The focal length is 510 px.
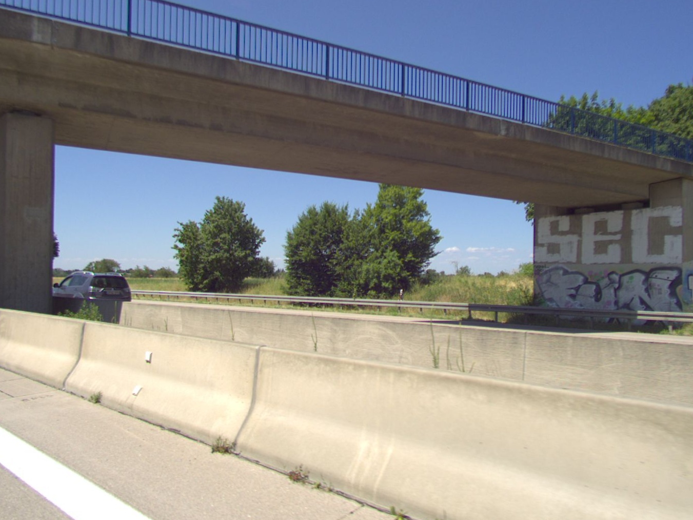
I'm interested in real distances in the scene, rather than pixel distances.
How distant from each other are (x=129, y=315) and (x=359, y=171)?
949 centimetres

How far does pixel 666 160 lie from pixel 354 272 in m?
18.4

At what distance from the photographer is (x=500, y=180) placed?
18.9 metres

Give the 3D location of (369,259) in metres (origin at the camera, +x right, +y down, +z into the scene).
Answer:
(1.55, -0.02, 35.27)

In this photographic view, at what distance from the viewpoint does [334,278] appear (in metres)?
34.0

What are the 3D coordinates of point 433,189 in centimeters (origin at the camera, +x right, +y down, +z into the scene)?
(344, -272, 2045)

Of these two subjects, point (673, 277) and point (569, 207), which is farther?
point (569, 207)

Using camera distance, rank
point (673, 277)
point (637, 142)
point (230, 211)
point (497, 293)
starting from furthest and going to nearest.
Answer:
point (230, 211) > point (497, 293) > point (673, 277) > point (637, 142)

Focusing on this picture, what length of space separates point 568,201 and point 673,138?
448 cm

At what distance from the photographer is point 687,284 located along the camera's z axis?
21.1 metres

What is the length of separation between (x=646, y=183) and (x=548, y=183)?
583cm

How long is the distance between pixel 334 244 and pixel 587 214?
17.7m

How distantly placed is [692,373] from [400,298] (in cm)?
2697

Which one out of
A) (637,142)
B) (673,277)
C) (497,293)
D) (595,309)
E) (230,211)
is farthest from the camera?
(230,211)

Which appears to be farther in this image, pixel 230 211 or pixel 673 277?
pixel 230 211

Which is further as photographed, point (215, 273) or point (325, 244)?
point (215, 273)

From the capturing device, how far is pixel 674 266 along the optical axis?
21.3 metres

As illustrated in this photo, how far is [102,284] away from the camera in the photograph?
17.7 m

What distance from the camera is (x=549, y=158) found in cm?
1825

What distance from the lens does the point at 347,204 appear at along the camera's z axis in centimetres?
3487

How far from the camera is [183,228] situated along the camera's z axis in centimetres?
4620

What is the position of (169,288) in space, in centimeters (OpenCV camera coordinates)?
(-602, 95, 1731)

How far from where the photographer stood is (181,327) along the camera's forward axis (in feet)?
29.7
